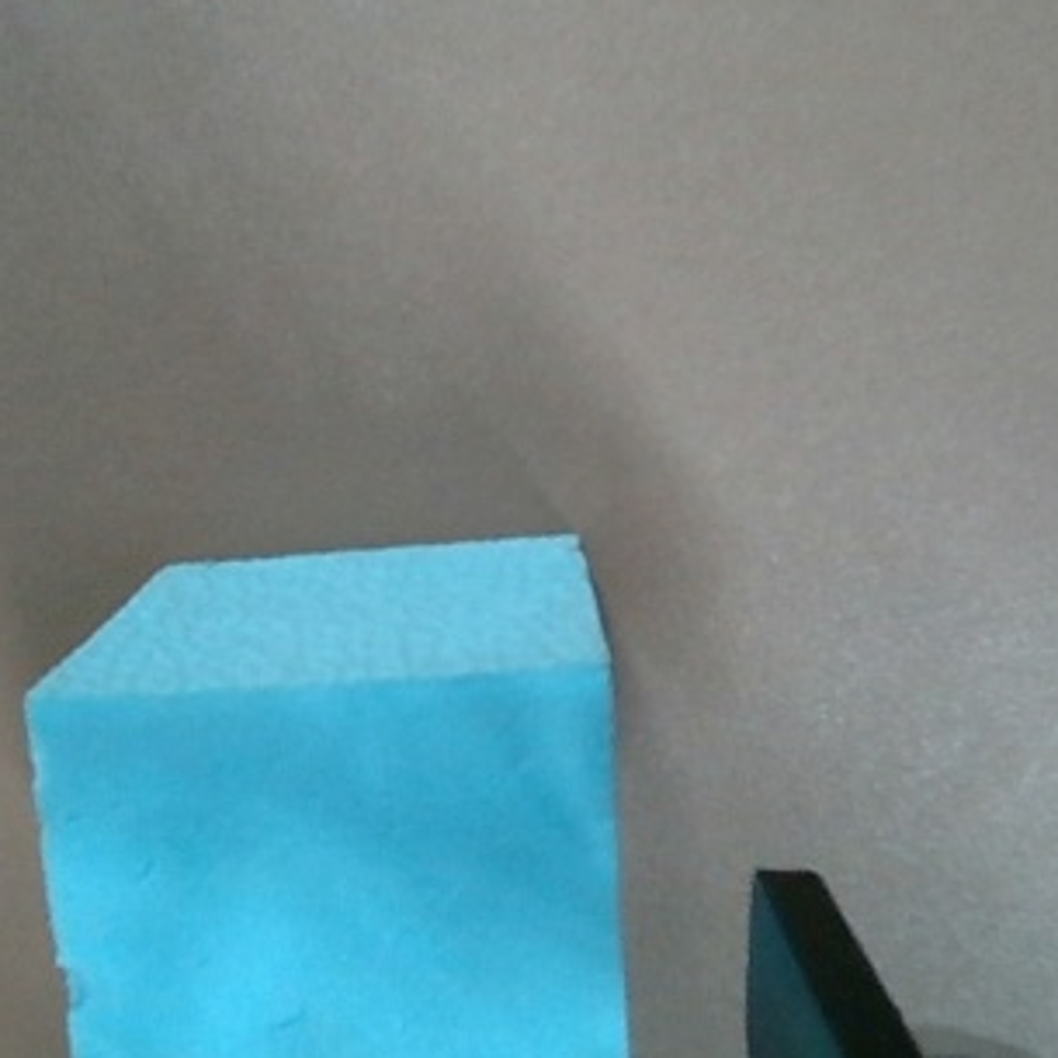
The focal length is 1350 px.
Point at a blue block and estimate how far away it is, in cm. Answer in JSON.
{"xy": [327, 775], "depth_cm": 13.4}
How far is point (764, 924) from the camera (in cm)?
14.2
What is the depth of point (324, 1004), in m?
0.137
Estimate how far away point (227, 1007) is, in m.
0.137
